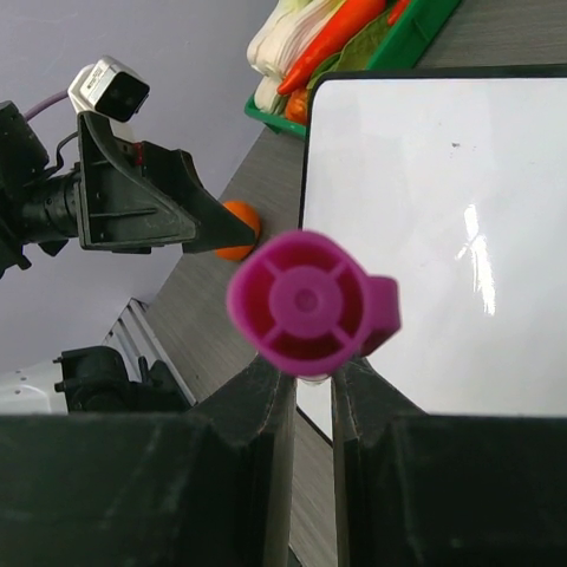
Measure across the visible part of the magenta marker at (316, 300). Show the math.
Actual size ≈ 2.0 cm
Endpoints: (276, 365), (346, 254)
Size in pixels = √((346 - 276)² + (365 - 254)²) = 131 px
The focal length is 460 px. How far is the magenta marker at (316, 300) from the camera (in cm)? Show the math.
Depth = focal length · actual size / size in pixels = 460 · 2.0 / 131 = 7.0 cm
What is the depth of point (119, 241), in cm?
33.9
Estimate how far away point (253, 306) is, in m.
0.070
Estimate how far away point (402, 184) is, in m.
0.287
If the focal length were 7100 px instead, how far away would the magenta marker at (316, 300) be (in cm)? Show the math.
Depth = focal length · actual size / size in pixels = 7100 · 2.0 / 131 = 108.4 cm
